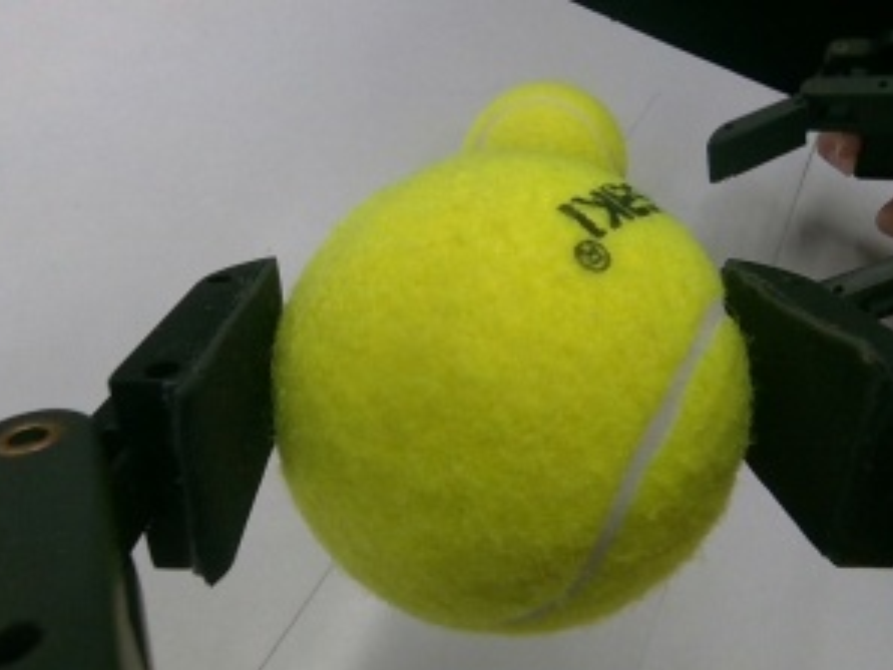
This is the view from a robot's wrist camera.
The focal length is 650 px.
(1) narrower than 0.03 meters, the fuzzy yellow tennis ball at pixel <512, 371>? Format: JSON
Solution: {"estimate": false}
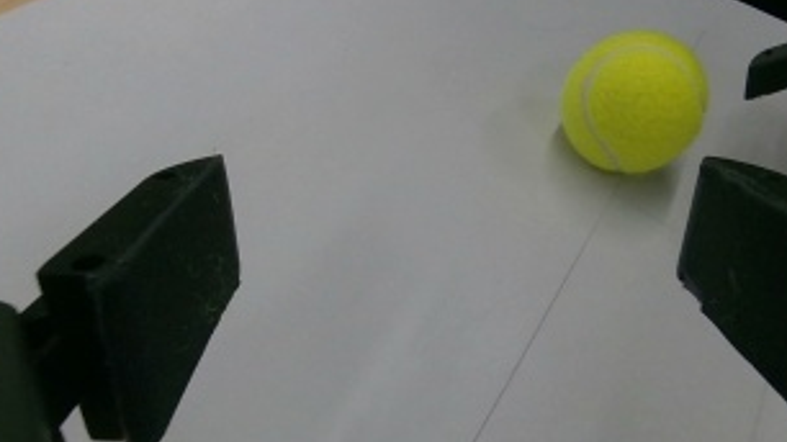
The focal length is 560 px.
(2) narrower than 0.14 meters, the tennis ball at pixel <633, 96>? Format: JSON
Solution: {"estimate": true}
